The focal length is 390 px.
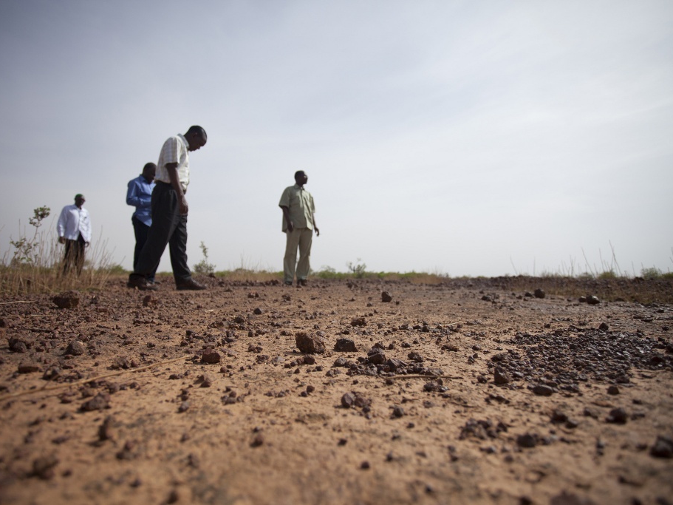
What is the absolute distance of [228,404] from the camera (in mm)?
1654

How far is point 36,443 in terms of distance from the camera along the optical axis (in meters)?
1.25

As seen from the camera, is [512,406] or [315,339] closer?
[512,406]

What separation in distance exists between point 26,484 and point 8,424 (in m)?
0.41

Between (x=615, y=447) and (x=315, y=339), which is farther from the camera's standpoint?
(x=315, y=339)

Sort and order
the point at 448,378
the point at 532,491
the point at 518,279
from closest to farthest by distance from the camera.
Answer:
the point at 532,491 → the point at 448,378 → the point at 518,279

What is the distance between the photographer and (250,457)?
126cm

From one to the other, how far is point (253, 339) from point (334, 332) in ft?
2.22

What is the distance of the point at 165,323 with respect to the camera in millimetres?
3274

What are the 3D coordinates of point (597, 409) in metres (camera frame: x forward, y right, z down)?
(1.65, 1.07, 0.65)

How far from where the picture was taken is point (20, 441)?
49.2 inches

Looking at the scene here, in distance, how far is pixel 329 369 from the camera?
2.18 meters

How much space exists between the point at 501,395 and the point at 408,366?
534 mm

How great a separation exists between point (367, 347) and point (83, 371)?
5.49 ft

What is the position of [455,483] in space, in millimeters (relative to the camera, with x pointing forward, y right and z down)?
(1162, 350, 685)

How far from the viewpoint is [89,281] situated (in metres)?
6.10

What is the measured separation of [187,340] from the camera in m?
2.67

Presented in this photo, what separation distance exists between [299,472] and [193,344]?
1.66 m

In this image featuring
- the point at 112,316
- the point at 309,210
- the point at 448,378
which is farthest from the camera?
the point at 309,210

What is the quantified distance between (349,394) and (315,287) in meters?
5.54

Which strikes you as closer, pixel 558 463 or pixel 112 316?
pixel 558 463

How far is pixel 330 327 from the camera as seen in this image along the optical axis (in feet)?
11.0

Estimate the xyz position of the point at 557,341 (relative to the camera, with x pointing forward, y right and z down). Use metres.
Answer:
(2.89, 1.60, 0.65)
